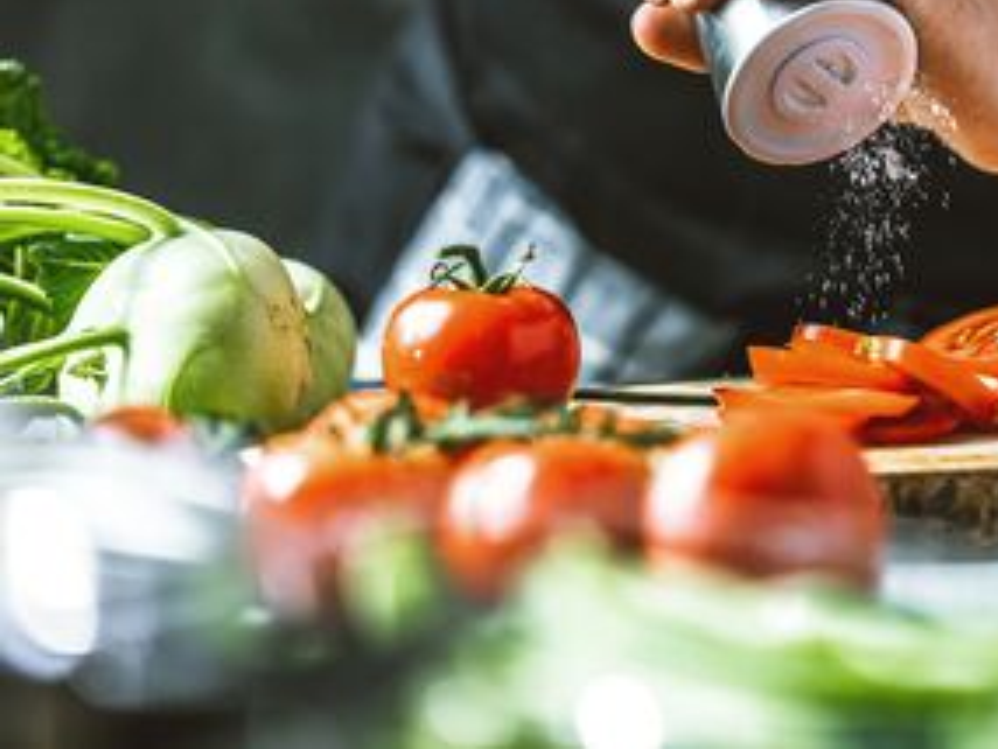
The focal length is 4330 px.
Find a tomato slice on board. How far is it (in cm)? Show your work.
Position in the image: (817, 400)
Edge pixels: (712, 393), (915, 407)
Size in pixels = sqrt((915 - 712)**2 + (407 - 393)**2) = 203 px
Physical size ~ 6.8 cm
Distance = focal length * physical size / size in pixels = 4330 * 6.8 / 203 = 145.0 cm
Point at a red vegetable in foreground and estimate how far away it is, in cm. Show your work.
Position in the image: (768, 498)
Edge pixels: (649, 491), (880, 509)
Size in pixels = sqrt((880 - 649)**2 + (509 - 491)**2) = 232 px
Physical size ~ 5.5 cm
Distance = focal length * physical size / size in pixels = 4330 * 5.5 / 232 = 102.7 cm
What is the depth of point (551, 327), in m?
1.472
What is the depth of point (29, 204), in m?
1.478
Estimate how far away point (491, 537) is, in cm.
102.5
